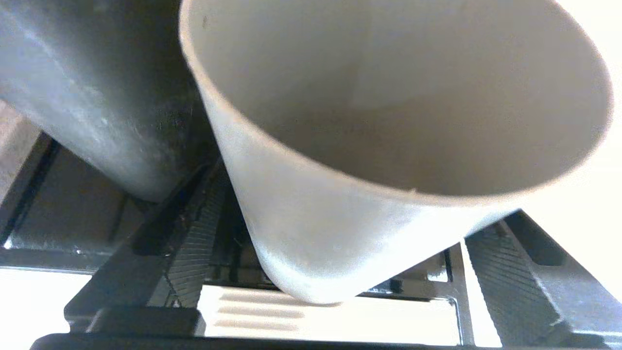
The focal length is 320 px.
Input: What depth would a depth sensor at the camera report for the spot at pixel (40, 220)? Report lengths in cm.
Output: 15.7
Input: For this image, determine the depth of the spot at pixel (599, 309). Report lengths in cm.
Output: 6.4
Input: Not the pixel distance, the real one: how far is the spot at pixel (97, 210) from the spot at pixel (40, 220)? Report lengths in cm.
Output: 2.6
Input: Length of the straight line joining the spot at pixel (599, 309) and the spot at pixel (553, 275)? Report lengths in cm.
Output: 0.9
